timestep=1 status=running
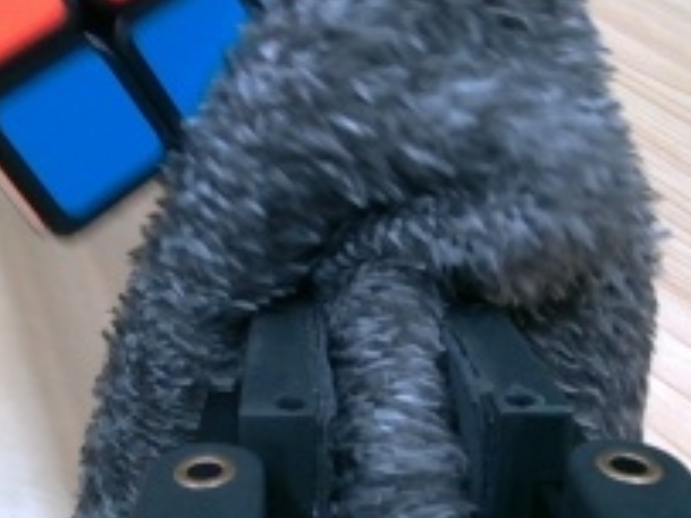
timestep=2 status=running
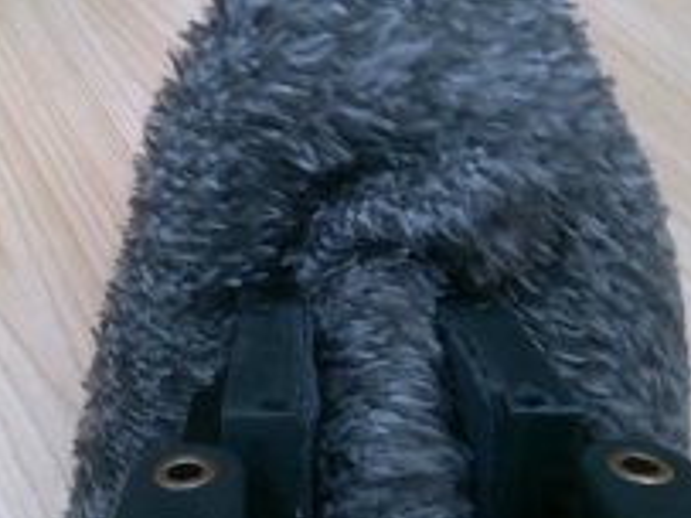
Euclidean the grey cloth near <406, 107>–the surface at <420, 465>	4.2 cm
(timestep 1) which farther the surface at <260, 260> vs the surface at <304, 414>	the surface at <260, 260>
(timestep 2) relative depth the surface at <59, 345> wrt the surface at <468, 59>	6.0 cm
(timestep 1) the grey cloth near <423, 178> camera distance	9.4 cm
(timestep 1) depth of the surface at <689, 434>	18.9 cm
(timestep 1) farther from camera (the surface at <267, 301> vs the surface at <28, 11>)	the surface at <28, 11>
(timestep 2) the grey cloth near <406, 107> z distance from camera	9.1 cm
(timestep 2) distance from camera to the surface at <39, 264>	16.4 cm
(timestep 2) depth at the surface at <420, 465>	8.1 cm
